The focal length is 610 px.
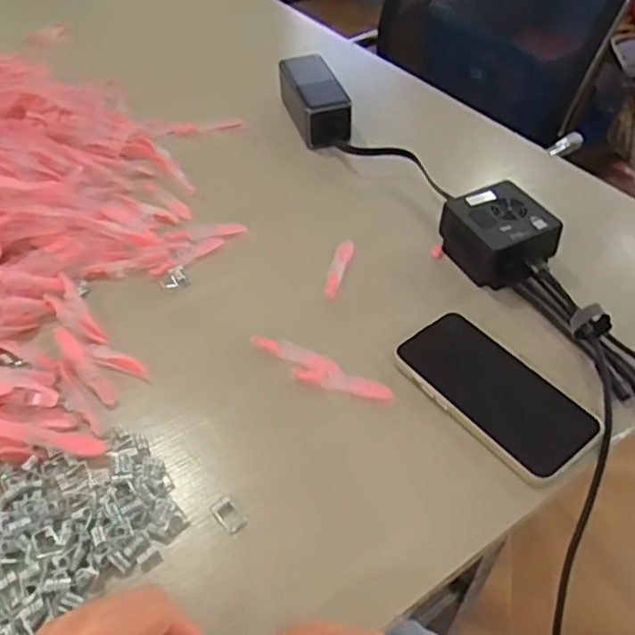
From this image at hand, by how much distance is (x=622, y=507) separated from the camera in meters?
1.130

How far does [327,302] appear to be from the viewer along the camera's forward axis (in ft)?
1.705

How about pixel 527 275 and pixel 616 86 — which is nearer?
pixel 527 275

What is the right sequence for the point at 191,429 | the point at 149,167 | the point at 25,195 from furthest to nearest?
the point at 149,167 → the point at 25,195 → the point at 191,429

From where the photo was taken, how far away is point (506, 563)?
43.46 inches

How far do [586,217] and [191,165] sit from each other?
0.423 metres

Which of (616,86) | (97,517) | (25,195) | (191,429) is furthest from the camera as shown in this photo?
(616,86)

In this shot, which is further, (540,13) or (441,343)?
(540,13)

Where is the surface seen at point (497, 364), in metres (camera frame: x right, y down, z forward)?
(0.134, 0.035, 0.459)

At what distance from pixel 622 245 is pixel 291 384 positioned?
38.0 centimetres

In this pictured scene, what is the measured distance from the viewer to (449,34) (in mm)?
1654

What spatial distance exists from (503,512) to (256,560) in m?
0.160

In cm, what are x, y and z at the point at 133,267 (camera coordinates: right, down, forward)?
(-16.8, -4.6, 56.0)

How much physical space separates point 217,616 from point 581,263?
1.688 ft

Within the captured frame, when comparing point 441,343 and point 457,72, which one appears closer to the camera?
point 441,343

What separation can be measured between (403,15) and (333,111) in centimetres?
123.8

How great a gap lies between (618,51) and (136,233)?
1268 mm

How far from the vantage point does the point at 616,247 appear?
0.621 m

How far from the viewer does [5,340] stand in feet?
1.622

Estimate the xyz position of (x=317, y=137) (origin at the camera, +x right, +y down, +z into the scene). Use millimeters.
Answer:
(0, -195, 667)

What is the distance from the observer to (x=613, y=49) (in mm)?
1382

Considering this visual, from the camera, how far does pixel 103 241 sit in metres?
0.563

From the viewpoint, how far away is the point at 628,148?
1.786 metres
